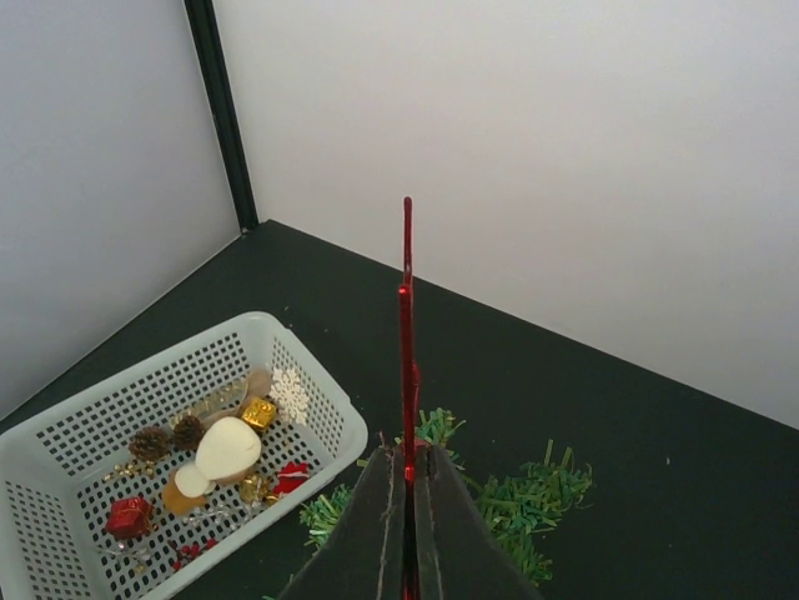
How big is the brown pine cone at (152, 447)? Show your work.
Physical size ≈ 4.1 cm
Edges: (140, 431), (160, 457)
Apparent size = √((160 - 140)² + (457 - 431)²) = 33 px
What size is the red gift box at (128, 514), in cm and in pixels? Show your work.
Physical size ≈ 4.3 cm
Edges: (126, 498), (132, 538)
Apparent size = √((132 - 126)² + (538 - 498)²) = 40 px
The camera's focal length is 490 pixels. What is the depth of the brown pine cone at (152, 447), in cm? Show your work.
Distance = focal length · physical size / apparent size = 490 · 4.1 / 33 = 60.9 cm
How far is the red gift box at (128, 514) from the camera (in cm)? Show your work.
Distance = focal length · physical size / apparent size = 490 · 4.3 / 40 = 52.7 cm
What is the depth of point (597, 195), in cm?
60.6
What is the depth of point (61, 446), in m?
0.572
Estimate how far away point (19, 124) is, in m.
0.588
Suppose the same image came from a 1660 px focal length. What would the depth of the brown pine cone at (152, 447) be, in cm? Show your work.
Distance = focal length · physical size / apparent size = 1660 · 4.1 / 33 = 206.2 cm
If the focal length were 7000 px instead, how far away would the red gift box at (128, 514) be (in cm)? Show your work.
Distance = focal length · physical size / apparent size = 7000 · 4.3 / 40 = 752.5 cm
